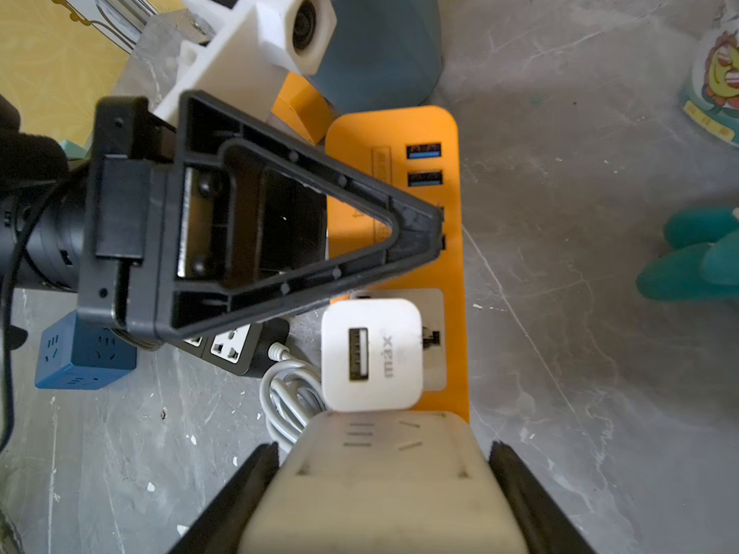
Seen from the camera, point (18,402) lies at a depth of 46 cm.
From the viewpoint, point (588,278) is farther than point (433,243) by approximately 11 cm.
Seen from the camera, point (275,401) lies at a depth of 24 cm.
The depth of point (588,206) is 22 cm.
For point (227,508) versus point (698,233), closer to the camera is point (227,508).
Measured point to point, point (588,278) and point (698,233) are 6 cm apart.
